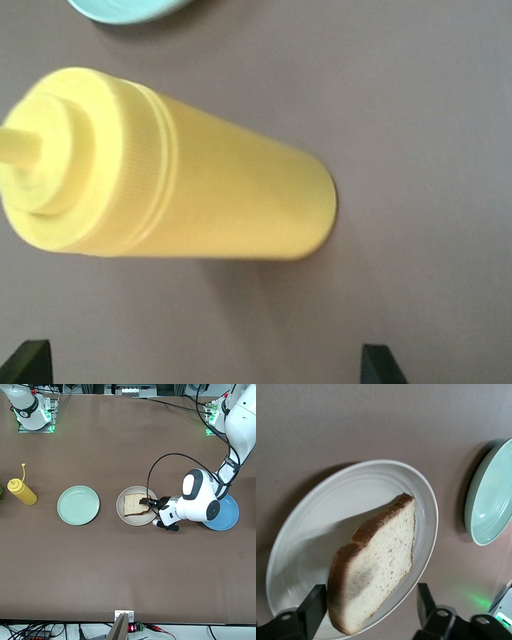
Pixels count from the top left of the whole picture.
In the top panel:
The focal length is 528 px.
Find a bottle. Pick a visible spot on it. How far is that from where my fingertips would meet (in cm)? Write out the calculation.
Where the fingertips would meet: pixel (211, 357), depth: about 16.4 cm
Bottle: pixel (164, 185), depth: about 16.5 cm
Forward = object depth - fingertip depth = 16.5 - 16.4 = 0.1 cm
Right of the fingertips: about -1.5 cm
Down from the fingertips: about -5.4 cm
Distance = sqrt(forward^2 + right^2 + down^2) = sqrt(0.1^2 + (-1.5)^2 + (-5.4)^2) = 5.6 cm
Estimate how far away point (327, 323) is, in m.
0.283
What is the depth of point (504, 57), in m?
0.256
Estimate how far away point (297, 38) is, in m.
0.320
